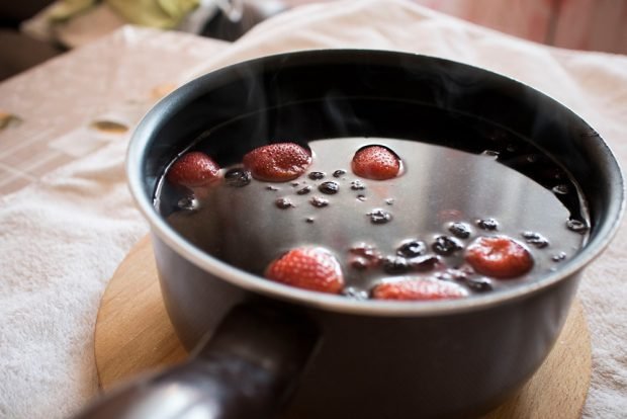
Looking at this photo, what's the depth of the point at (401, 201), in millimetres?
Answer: 453
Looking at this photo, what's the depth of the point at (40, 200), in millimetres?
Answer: 549
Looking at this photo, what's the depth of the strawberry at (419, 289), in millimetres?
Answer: 382
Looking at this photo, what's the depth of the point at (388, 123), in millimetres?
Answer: 510
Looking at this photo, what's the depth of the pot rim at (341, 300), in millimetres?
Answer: 338
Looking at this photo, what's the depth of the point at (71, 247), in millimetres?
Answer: 512
